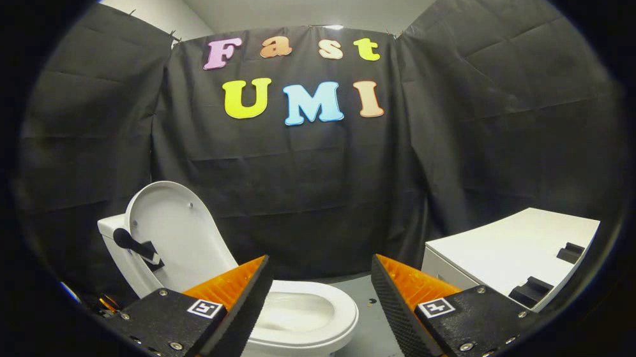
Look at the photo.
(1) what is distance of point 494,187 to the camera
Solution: I'd say 67 centimeters.
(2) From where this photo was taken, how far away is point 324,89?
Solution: Roughly 122 centimeters from the viewpoint.
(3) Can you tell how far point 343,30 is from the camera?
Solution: Roughly 129 centimeters.
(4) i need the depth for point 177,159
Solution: Close to 105 centimeters.
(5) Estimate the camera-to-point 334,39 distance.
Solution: It's roughly 127 centimeters from the lens.
